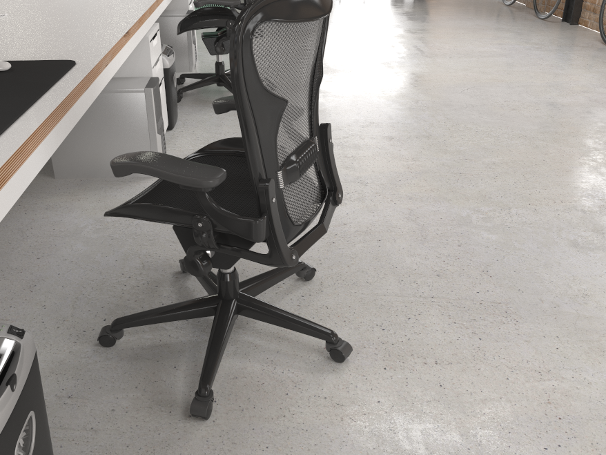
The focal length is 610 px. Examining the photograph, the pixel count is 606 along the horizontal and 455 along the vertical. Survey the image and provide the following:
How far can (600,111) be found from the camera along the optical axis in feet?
13.3

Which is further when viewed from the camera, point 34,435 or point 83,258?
point 83,258

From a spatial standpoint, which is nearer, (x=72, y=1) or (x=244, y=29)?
(x=244, y=29)

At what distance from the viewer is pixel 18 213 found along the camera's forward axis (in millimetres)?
2696

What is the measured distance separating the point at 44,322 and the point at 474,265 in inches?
61.3

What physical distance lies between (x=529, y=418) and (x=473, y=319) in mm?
436

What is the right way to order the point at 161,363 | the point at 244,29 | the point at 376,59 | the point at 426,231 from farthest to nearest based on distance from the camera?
the point at 376,59, the point at 426,231, the point at 161,363, the point at 244,29

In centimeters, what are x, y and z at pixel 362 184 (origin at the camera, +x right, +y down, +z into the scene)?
(29, -21, 300)

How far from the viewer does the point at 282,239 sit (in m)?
1.50

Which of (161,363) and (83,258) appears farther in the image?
(83,258)

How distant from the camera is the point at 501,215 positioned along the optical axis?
2726mm

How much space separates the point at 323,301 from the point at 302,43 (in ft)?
3.19

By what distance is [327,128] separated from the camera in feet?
5.85

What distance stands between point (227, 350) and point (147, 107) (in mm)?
1468

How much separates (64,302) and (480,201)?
1.84 metres

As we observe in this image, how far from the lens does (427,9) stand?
25.5ft

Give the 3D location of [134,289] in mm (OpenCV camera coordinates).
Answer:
(-605, 222, 2180)

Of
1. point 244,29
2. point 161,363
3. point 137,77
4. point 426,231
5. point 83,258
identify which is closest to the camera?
point 244,29

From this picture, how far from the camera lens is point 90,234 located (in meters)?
2.53

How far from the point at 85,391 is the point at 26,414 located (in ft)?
1.72

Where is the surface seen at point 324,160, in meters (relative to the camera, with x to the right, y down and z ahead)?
(0.06, -0.20, 1.83)

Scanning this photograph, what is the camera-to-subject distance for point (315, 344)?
6.34 feet

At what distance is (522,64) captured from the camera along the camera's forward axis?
5.19 metres
